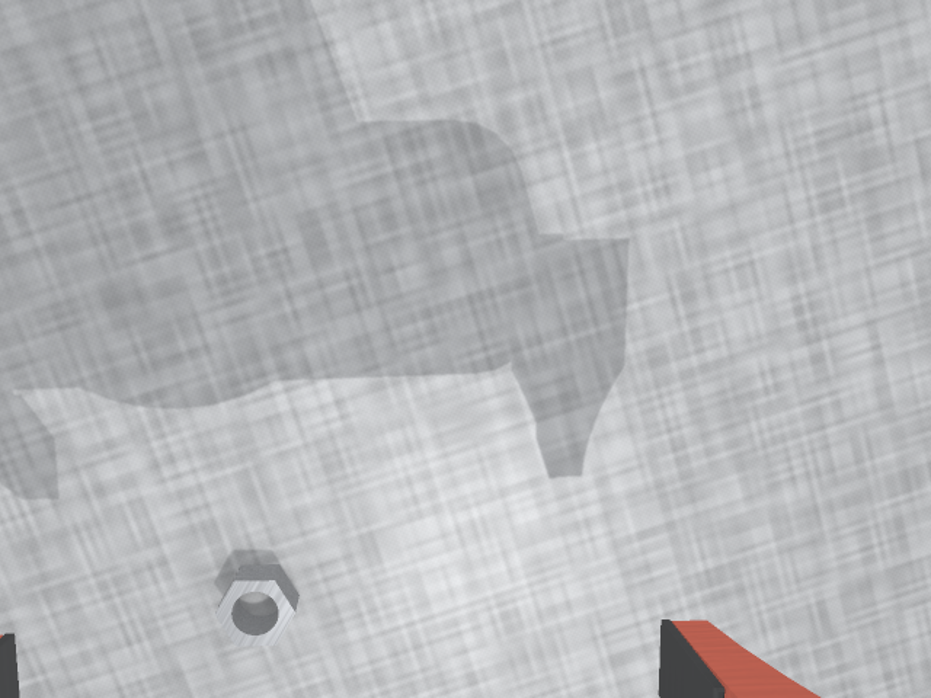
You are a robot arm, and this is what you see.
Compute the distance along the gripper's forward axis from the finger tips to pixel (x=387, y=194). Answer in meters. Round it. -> About 0.05 m along the axis.
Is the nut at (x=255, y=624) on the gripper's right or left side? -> Left, no doubt.
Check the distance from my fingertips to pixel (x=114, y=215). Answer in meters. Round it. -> My estimate: 0.11 m.
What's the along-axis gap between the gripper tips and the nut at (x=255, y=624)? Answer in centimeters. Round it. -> 4 cm or so.
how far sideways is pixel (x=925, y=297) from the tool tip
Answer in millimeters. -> From here, 138 mm to the right.
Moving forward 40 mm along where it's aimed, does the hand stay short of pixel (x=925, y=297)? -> yes
